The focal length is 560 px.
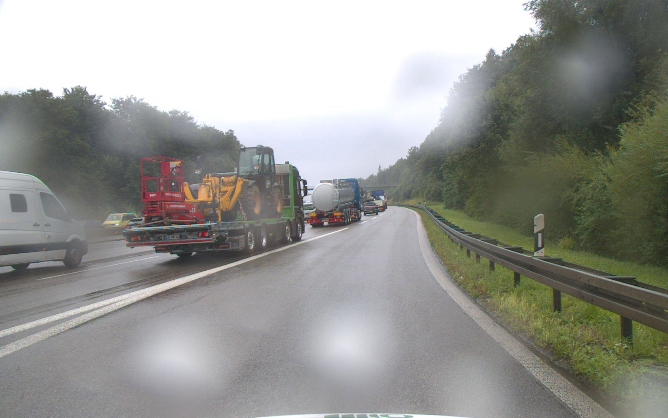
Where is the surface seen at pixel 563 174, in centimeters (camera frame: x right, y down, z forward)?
(847, -111, 2120)

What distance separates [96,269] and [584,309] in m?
12.0

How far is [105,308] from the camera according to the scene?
8.29 m

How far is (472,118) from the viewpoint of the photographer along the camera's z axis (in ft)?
150

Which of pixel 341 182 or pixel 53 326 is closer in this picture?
pixel 53 326

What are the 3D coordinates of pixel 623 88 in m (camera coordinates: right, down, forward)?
(14.38, -5.62, 28.46)

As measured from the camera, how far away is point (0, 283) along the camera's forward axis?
13.6 meters

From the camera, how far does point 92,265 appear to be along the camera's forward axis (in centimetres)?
1610

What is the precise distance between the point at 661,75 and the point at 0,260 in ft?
92.3

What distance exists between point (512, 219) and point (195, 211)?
2431 centimetres

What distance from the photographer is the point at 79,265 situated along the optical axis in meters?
15.8

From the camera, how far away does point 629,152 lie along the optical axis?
13563 millimetres

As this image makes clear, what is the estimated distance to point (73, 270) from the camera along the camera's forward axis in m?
14.4

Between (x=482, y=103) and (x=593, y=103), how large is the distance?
653 inches

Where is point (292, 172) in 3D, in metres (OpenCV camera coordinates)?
(-1.96, -1.34, 23.56)

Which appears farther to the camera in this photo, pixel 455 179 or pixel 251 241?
pixel 455 179

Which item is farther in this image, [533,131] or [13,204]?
[533,131]

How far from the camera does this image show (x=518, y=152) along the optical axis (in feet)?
103

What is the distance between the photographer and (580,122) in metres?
29.0

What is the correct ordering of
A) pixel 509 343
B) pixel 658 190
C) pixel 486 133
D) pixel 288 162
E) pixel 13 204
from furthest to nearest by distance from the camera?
pixel 486 133
pixel 288 162
pixel 13 204
pixel 658 190
pixel 509 343

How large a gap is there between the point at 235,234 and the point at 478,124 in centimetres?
3164

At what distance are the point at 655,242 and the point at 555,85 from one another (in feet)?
55.4

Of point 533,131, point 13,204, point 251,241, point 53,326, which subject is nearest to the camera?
point 53,326
